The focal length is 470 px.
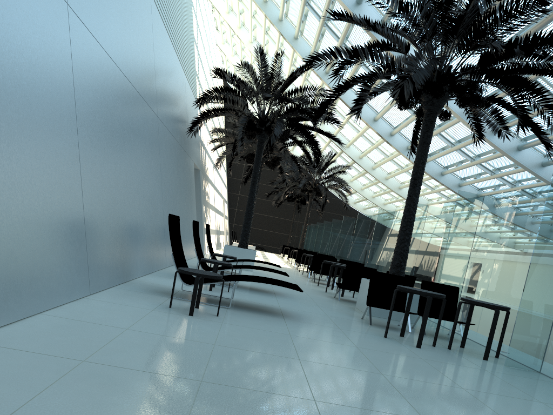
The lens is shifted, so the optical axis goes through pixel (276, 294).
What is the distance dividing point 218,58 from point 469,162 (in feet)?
73.0

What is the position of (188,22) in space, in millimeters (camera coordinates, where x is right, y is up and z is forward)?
(-3053, 9483, 16380)

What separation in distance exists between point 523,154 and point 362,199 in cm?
2140

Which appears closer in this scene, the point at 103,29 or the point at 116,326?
the point at 116,326

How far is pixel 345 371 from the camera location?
14.4 ft

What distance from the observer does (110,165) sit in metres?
6.69

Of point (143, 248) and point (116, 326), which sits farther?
point (143, 248)

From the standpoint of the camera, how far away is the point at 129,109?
7826 mm

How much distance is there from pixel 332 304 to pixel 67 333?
21.6 ft

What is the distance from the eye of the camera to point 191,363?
3687mm

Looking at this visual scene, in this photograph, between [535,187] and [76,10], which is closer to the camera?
[76,10]

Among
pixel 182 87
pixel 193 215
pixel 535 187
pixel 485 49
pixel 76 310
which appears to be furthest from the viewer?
pixel 193 215

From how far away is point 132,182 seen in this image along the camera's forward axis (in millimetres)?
7834

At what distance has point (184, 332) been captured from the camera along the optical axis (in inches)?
186

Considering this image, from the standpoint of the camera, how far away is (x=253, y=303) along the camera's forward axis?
761 cm

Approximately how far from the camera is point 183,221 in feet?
44.6

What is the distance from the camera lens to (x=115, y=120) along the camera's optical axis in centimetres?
701

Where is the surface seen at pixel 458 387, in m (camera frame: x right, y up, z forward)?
(1.79, -0.91, 4.62)

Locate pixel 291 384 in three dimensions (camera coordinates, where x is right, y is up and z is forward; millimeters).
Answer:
(120, -694, 3660)

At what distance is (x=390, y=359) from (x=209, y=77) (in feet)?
76.4

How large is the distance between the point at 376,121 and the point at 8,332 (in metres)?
19.7

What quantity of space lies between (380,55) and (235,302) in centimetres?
563

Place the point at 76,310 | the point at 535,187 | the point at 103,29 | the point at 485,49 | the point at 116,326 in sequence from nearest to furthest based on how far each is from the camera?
the point at 116,326, the point at 76,310, the point at 103,29, the point at 535,187, the point at 485,49
